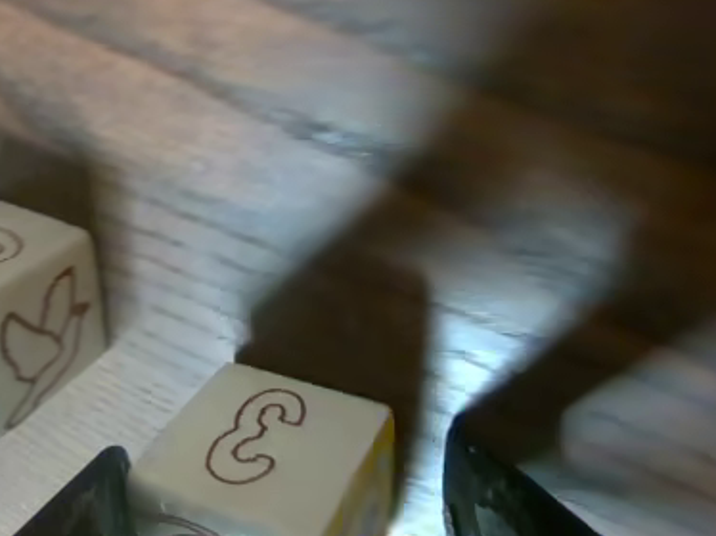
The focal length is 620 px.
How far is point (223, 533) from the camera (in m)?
0.082
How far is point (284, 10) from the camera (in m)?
0.077
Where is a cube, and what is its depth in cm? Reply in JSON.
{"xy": [263, 475], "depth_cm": 8.6}
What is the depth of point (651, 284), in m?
0.070
